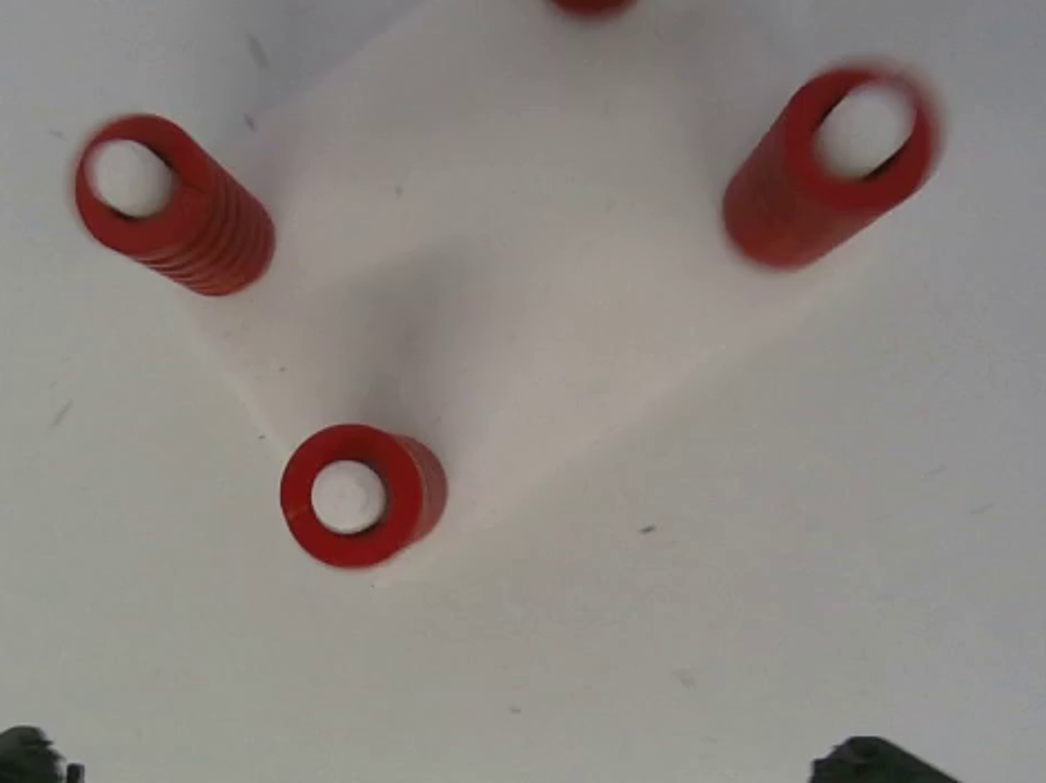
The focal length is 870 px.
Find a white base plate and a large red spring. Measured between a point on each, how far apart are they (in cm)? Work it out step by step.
White base plate: pixel (504, 276), depth ≈ 22.7 cm
Large red spring: pixel (208, 239), depth ≈ 19.2 cm
Offset across the image ≈ 6.9 cm
Depth offset = 22.7 - 19.2 = 3.5 cm
Total distance = √(offset across the image² + depth offset²) = √(6.9² + 3.5²) = 7.7 cm
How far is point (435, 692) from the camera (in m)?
0.24
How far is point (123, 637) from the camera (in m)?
0.25
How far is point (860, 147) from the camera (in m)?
0.16
